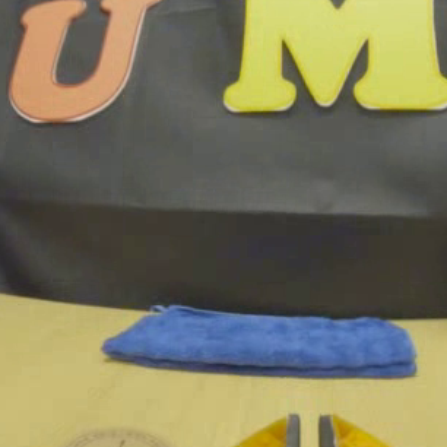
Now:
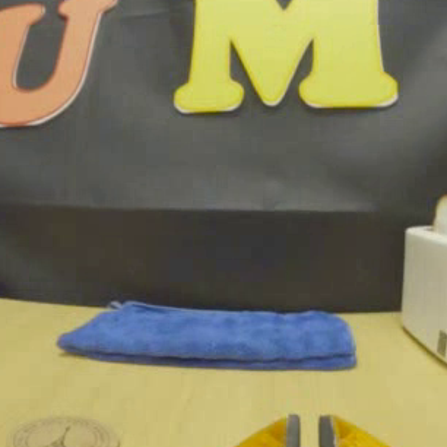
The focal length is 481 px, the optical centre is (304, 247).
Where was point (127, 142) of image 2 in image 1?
[173, 141]
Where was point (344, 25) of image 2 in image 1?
[398, 26]
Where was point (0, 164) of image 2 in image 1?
[38, 160]
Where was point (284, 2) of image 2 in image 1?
[337, 1]
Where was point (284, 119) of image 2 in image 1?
[337, 120]
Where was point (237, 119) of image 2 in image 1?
[289, 119]
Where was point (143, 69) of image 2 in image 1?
[191, 66]
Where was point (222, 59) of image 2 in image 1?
[274, 57]
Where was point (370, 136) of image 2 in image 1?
[425, 139]
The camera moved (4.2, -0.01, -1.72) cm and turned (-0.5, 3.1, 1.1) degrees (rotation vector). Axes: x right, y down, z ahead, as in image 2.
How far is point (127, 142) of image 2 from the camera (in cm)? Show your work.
Same point in image 1: (173, 141)
Lens distortion: too large to triangulate
Estimated depth ≈ 80.8 cm
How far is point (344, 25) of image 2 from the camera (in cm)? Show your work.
Same point in image 1: (398, 26)
Lens distortion: too large to triangulate
Estimated depth ≈ 74.5 cm
